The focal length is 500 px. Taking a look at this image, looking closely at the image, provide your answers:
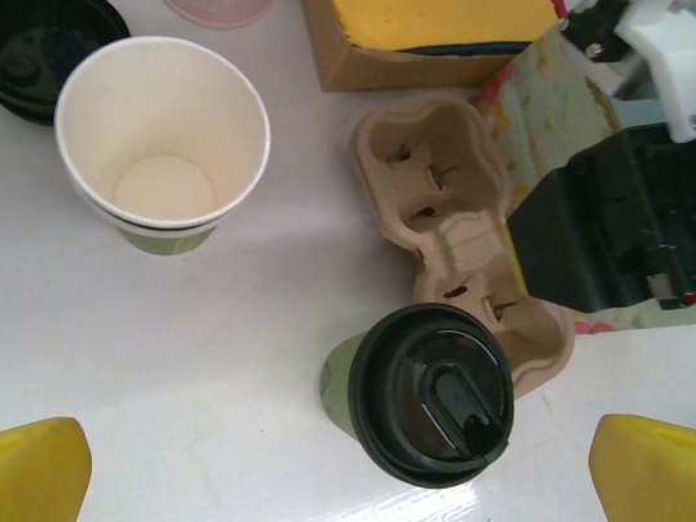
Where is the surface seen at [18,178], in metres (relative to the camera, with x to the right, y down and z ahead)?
(-0.204, -0.051, 0.300)

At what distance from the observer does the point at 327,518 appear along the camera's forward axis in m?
0.326

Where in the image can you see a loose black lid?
(30, 40)

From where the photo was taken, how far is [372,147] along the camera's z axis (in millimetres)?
348

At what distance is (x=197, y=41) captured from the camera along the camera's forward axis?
0.359m

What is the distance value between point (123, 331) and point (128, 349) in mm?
11

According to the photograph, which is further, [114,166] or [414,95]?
[414,95]

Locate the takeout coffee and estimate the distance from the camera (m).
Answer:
(432,393), 0.237 m

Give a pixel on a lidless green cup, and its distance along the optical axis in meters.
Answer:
(164,142), 0.297 meters

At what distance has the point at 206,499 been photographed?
303 mm

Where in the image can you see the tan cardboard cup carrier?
[457, 238]

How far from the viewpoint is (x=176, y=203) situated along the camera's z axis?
12.24 inches

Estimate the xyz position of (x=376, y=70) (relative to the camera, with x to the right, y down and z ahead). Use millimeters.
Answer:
(21, -140, 369)

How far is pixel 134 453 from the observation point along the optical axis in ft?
0.964

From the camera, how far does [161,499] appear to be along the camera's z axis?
294 millimetres

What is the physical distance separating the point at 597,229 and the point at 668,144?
38mm

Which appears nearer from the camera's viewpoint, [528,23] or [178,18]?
[178,18]

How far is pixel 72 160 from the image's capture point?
196 millimetres

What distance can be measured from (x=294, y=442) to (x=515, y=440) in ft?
0.566

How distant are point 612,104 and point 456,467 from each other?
0.751 ft

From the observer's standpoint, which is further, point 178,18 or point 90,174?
point 178,18
